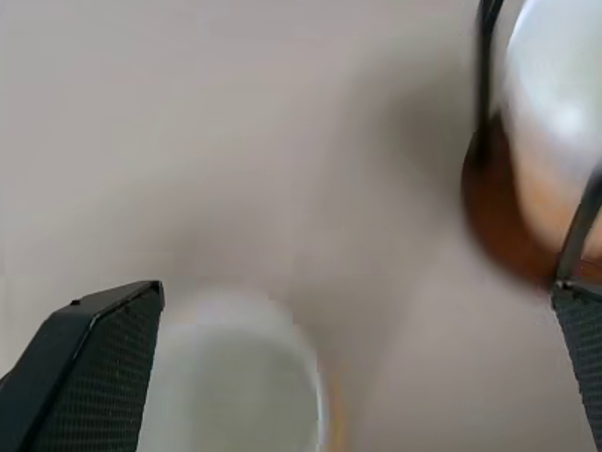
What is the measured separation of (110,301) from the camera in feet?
0.274

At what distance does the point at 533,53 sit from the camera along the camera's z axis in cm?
18.1

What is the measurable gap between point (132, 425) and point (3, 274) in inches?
11.27

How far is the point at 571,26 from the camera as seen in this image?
18.1cm

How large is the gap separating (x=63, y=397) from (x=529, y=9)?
0.177m

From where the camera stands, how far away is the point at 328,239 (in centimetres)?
28.5

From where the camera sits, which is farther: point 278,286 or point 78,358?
point 278,286

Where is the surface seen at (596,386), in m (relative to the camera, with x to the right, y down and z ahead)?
(0.046, 0.025, 0.091)

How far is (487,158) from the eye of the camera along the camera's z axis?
264 millimetres

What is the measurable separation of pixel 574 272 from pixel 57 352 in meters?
0.211

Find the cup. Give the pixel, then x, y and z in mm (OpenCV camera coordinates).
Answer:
(234, 437), at (-29, 95, 259)

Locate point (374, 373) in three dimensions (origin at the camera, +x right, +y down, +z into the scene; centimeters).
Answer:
(3.2, 6.5, 25.8)

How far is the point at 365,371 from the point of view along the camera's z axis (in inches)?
10.19

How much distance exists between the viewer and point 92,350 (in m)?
0.072

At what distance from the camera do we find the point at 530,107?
180 mm
